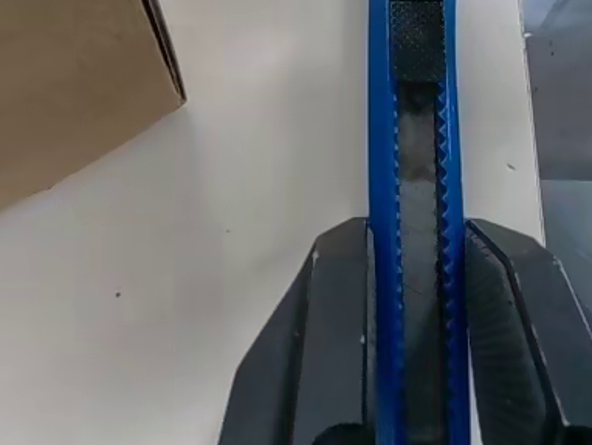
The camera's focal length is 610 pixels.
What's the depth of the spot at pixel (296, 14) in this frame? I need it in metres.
Roughly 0.120 m.
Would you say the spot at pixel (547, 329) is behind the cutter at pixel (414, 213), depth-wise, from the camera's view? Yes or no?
No.
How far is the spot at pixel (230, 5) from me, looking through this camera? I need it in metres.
Roughly 0.120 m.
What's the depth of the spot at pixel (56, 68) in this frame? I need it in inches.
Roughly 3.3 in.
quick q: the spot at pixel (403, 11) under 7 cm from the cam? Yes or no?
No.
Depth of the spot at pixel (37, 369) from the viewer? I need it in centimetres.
Roughly 11.0 cm.
